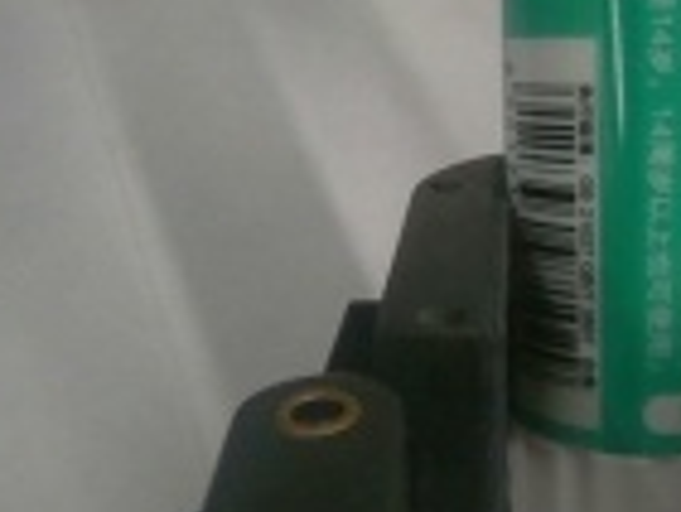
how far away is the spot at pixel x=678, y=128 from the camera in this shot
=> approximately 7.3 cm
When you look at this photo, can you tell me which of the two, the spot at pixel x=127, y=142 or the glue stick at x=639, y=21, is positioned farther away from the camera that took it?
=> the spot at pixel x=127, y=142
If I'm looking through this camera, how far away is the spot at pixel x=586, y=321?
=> approximately 7.8 cm
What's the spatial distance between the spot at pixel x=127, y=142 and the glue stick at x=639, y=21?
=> approximately 12.6 cm
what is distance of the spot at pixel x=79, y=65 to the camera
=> approximately 19.3 cm
